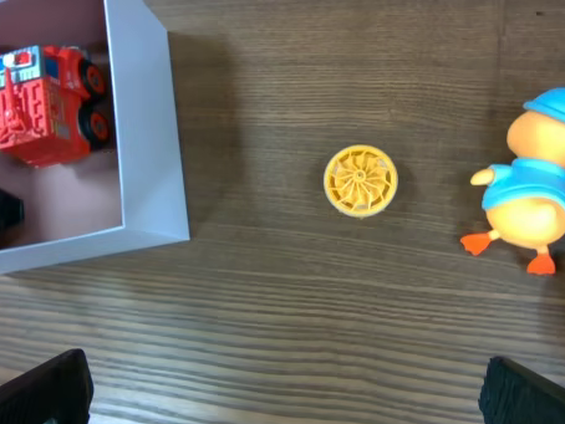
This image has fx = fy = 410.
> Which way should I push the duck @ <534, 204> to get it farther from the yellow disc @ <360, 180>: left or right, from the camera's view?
right
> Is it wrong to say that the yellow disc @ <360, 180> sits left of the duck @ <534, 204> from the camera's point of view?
no
